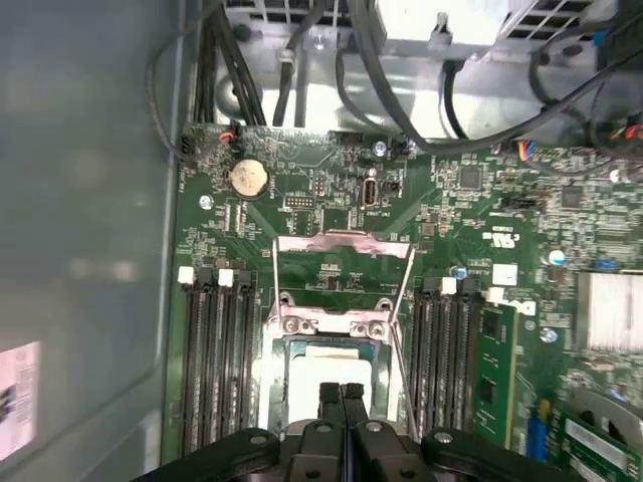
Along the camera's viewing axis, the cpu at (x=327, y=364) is 21.1 centimeters out.
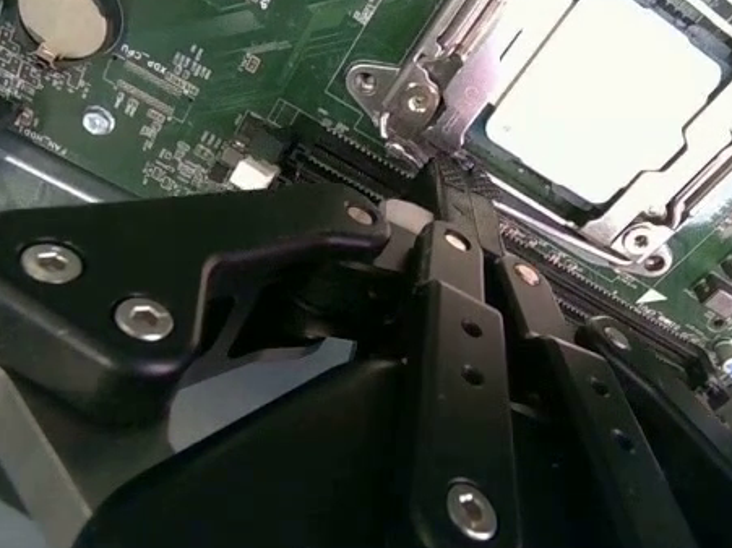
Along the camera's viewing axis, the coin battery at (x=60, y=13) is 14.4 centimeters out.
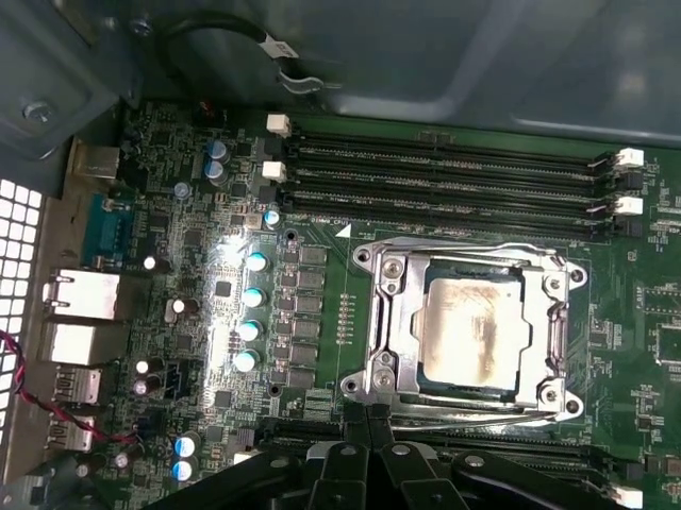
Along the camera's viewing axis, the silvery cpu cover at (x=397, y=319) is 17.6 centimeters out.
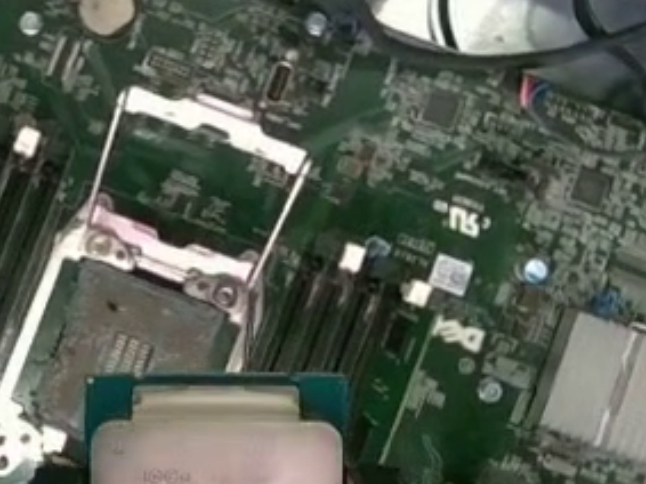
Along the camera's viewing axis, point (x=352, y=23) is 31.7 centimeters out.
